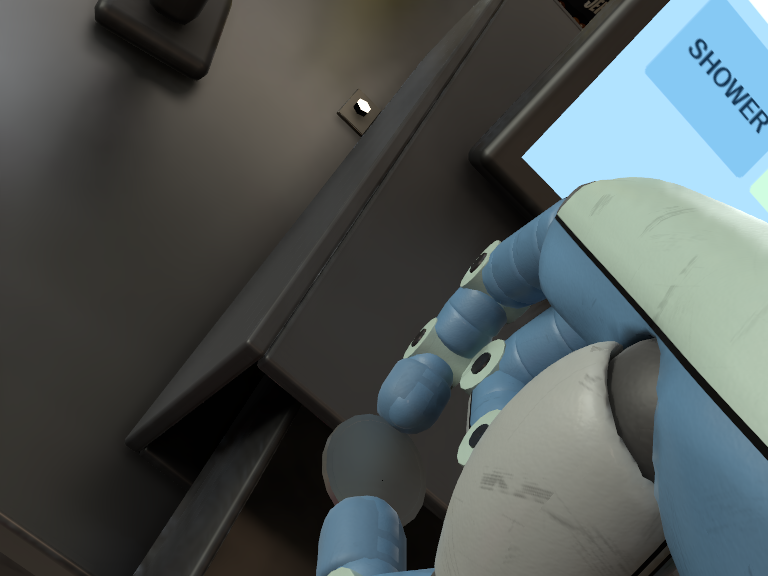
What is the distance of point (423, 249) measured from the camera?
0.30m

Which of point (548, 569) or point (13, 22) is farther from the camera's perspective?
point (13, 22)

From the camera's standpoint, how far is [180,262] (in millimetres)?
358

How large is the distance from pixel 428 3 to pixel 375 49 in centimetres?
12.8

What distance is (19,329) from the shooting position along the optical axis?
0.29 metres

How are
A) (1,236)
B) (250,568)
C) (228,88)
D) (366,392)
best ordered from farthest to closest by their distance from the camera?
(228,88)
(1,236)
(250,568)
(366,392)

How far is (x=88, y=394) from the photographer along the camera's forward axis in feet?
0.98

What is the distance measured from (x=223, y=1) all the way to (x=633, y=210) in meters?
0.41

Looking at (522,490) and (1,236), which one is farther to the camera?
(1,236)

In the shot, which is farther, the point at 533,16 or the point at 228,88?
the point at 533,16

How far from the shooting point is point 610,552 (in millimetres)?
74

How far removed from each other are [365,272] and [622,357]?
0.20m

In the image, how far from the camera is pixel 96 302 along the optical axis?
0.32m

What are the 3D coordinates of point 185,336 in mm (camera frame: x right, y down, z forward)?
(-95, 23, 341)

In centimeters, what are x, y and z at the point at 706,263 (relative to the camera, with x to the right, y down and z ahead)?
(3.5, -0.3, 7.6)

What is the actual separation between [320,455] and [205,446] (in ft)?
0.17

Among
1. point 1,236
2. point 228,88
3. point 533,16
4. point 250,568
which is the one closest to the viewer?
point 250,568

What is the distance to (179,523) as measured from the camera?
0.842 ft

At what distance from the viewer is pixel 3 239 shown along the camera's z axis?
30.7 centimetres

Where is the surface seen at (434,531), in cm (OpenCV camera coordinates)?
(2.5, 12.0, 34.9)

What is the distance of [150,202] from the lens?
364mm

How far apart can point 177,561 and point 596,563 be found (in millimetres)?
183

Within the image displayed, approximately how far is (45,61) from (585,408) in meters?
0.37
